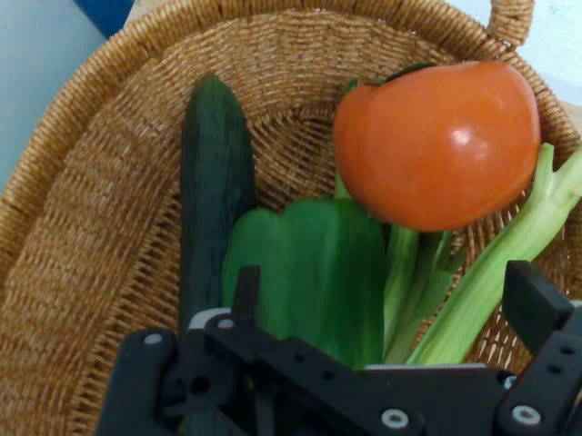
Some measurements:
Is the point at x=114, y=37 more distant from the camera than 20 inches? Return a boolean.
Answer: False
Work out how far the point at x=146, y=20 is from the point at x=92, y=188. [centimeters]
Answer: 9.2
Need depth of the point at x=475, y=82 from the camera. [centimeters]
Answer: 21.3
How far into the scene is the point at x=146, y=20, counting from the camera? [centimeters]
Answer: 25.5
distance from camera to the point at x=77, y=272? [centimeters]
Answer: 29.5
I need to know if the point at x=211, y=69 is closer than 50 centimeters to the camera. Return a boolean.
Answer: True
